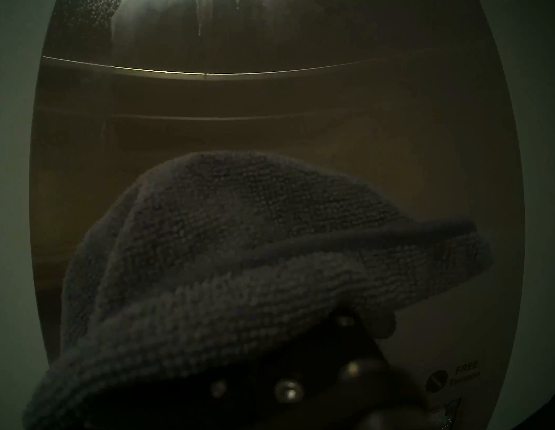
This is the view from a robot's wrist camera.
how far away is the cloth at pixel column 248, row 247 from the spot at column 211, row 162
Use cm.
Answer: Between the spot at column 211, row 162 and the cloth at pixel column 248, row 247, the distance is 2.9 centimetres.
Distance of the cloth at pixel column 248, row 247 from the lens (cm)?
Answer: Looking through the camera, the cloth at pixel column 248, row 247 is about 7.0 centimetres away.
Checking: how far is the spot at column 172, row 218 from my camera right now (cm)?
Answer: The distance from the camera to the spot at column 172, row 218 is 6.5 centimetres.
Give the depth of the spot at column 110, row 109 relative to the camera. Use cm.
Answer: The scene depth at the spot at column 110, row 109 is 11.7 centimetres.
